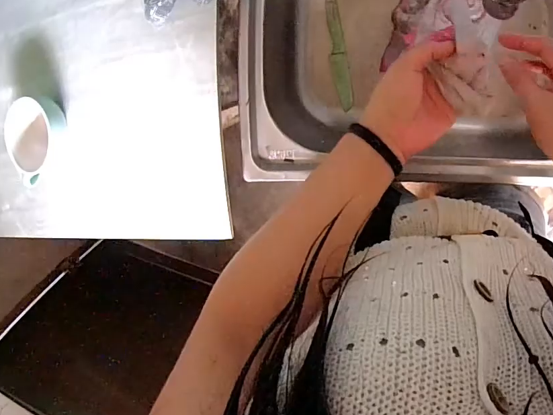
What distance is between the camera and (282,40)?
25.06 inches

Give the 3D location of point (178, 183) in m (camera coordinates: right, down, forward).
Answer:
(-0.129, -0.031, 0.528)

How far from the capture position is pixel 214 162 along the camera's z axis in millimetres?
512

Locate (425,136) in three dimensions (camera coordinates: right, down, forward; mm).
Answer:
(124, -61, 328)

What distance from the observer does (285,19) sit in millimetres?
632

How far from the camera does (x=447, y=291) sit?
22.3cm

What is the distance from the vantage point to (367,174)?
310 mm

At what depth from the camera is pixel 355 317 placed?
0.214m

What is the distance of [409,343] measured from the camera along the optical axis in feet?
0.590

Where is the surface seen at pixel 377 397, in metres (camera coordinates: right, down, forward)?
(0.040, 0.082, 0.161)

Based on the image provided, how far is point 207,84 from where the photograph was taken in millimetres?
478

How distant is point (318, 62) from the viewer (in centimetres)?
62.5
